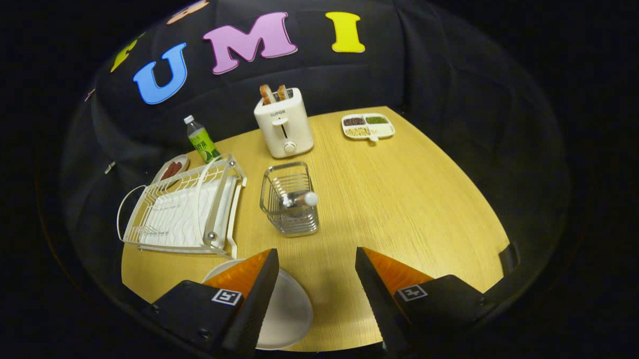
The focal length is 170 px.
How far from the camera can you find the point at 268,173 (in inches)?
9.89

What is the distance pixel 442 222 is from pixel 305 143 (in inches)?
13.75

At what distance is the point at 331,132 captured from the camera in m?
0.49

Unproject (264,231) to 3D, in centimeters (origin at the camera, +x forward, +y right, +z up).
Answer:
(28.3, -9.6, -10.3)

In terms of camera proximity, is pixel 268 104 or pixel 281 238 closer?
pixel 281 238

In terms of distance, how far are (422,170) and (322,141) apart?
0.881 ft

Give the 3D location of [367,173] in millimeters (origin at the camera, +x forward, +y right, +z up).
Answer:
(345, 98, 15)

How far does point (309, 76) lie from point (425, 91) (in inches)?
21.91

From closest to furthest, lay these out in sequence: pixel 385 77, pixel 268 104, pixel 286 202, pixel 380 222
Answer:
pixel 380 222 → pixel 286 202 → pixel 268 104 → pixel 385 77

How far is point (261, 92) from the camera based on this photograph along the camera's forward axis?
376mm

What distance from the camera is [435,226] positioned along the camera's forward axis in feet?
0.74

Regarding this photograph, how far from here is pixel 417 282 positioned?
0.07m

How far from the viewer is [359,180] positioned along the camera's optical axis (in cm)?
33.3

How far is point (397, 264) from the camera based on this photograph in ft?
0.33

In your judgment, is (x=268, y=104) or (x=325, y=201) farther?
(x=268, y=104)

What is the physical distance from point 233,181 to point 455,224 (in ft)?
1.51

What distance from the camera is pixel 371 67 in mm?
595
